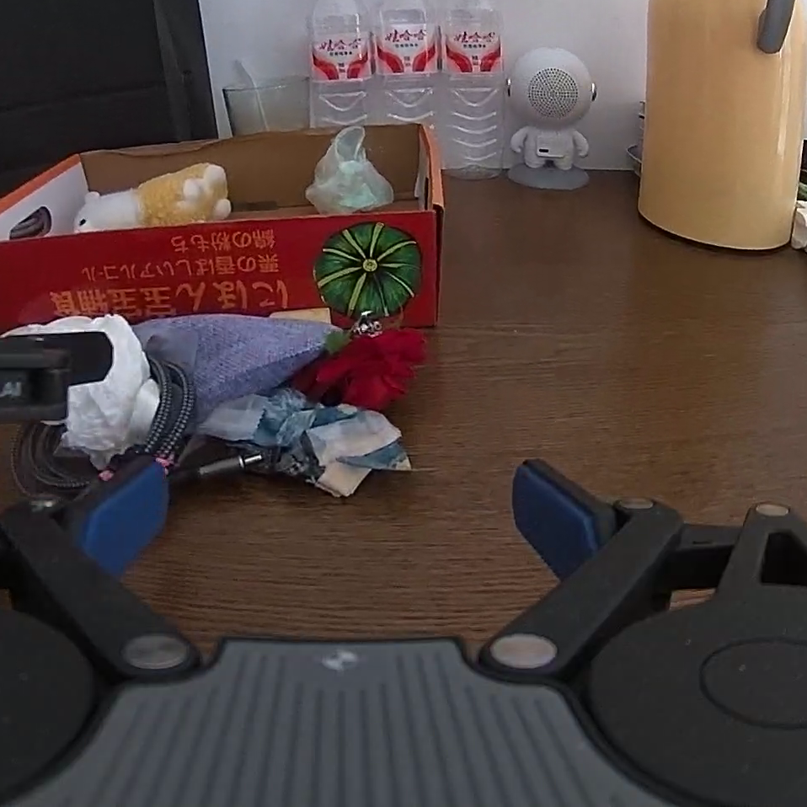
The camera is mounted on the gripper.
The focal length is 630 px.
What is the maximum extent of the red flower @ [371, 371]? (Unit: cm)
5.1
